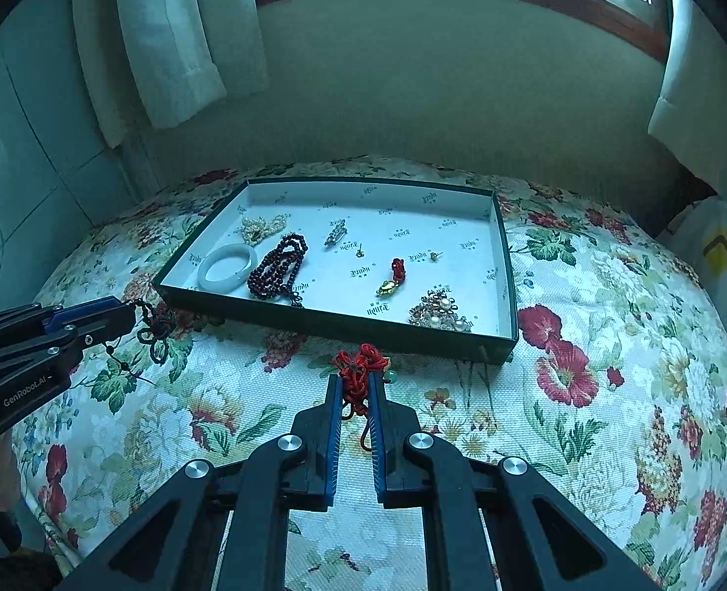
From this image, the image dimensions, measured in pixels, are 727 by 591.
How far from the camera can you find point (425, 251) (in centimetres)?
30.5

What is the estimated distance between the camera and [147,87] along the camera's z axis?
0.300m

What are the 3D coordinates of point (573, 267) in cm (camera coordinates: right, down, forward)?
(23.7, -3.5, 28.3)

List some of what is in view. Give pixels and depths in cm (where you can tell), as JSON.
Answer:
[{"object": "red knotted cord charm", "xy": [358, 373]}, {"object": "tray", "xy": [333, 323], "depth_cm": 22.1}]

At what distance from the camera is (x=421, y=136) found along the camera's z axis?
51.7 centimetres

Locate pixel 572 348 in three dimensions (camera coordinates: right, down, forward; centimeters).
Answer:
(18.2, 4.3, 21.5)

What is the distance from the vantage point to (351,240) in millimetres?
326

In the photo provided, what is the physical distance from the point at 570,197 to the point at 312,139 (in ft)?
1.666

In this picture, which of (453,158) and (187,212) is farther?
(453,158)

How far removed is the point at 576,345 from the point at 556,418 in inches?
2.98

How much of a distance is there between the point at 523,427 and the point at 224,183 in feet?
2.002

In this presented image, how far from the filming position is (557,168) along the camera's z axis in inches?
18.75

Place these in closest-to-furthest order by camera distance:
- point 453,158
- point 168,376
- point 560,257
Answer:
point 168,376
point 560,257
point 453,158

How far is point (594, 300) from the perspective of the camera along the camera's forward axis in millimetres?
248

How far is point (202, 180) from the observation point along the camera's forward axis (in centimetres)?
56.3

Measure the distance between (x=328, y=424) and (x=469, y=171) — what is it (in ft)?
1.668

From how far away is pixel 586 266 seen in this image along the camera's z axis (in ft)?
0.931

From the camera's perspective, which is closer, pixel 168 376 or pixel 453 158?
pixel 168 376
